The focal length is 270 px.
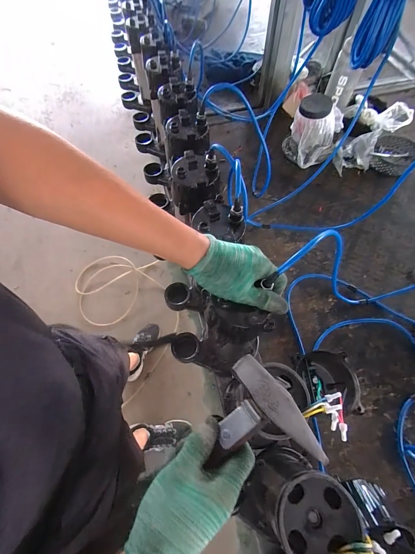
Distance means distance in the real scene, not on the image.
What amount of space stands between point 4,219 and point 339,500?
213.3cm

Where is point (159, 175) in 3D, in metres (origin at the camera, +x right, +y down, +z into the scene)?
(-0.138, -0.291, 0.761)

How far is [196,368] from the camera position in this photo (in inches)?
52.50

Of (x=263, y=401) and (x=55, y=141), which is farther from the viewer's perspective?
(x=263, y=401)

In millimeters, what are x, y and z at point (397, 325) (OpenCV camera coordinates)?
(405, 102, 565)

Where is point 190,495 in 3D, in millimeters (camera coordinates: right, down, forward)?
(-16, 198, 241)

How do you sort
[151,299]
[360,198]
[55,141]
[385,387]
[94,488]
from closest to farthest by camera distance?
[55,141], [94,488], [385,387], [360,198], [151,299]

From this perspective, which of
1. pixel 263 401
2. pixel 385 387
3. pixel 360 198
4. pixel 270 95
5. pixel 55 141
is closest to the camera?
pixel 55 141

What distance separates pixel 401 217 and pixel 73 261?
162.5 centimetres

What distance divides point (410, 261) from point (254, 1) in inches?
63.96

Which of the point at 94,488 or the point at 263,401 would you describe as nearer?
the point at 263,401

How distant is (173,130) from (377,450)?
2.336ft

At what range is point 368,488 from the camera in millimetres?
347

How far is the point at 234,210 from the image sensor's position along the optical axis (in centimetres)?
41.2

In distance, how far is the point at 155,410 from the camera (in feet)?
4.150

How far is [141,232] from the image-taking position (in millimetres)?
296

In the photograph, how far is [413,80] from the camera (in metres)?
1.037

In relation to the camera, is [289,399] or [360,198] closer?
[289,399]

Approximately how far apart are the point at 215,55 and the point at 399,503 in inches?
59.78

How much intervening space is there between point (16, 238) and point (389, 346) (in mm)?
1950

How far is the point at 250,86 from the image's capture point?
1002 millimetres

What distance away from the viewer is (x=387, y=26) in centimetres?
43.2

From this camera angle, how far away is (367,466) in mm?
462
